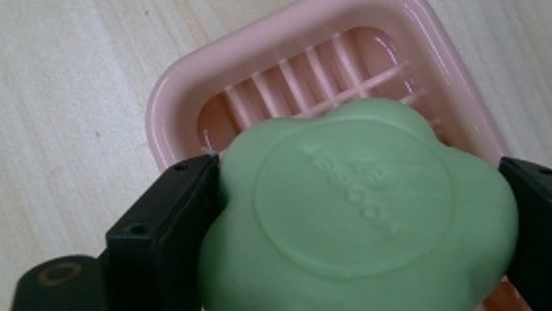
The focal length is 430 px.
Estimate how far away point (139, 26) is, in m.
0.148
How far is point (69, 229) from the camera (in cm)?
14.6
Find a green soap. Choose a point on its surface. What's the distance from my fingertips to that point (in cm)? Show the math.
Where the fingertips would meet: pixel (348, 175), depth ≈ 11.2 cm
Green soap: pixel (357, 253), depth ≈ 6.9 cm
Ahead = object depth - fingertip depth = 6.9 - 11.2 = -4.3 cm
Right of the fingertips ≈ -0.2 cm
Down from the fingertips ≈ 1.0 cm
Total distance = √(ahead² + right² + down²) = √((-4.3)² + (-0.2)² + 1.0²) = 4.4 cm
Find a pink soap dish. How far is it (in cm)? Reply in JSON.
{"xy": [353, 45], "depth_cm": 13.3}
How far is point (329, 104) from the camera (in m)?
0.137
